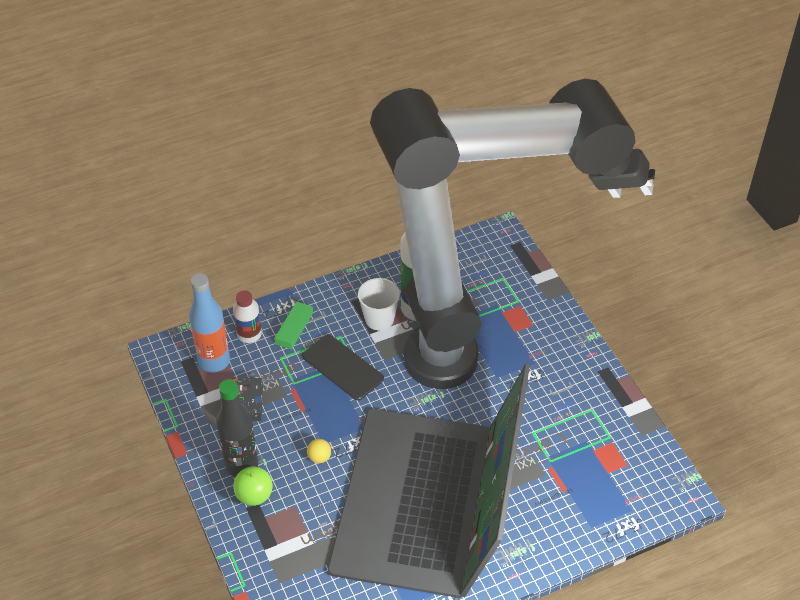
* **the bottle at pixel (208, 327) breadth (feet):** 0.2
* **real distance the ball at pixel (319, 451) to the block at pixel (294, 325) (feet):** 1.0
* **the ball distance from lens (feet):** 7.6
